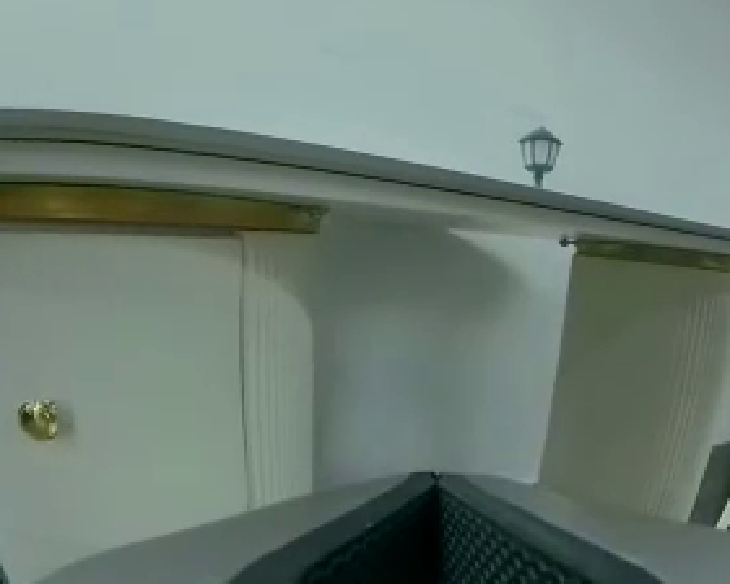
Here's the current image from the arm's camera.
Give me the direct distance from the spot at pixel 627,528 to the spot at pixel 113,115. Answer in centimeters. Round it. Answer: Approximately 23 cm.
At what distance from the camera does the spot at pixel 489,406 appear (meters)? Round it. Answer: Somewhere near 0.86 m.
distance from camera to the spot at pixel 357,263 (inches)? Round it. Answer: Roughly 31 in from the viewpoint.
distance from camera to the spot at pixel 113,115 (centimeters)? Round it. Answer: 15 cm, roughly.
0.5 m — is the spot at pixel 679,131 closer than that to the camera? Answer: nope
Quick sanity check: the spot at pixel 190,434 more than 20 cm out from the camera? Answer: yep
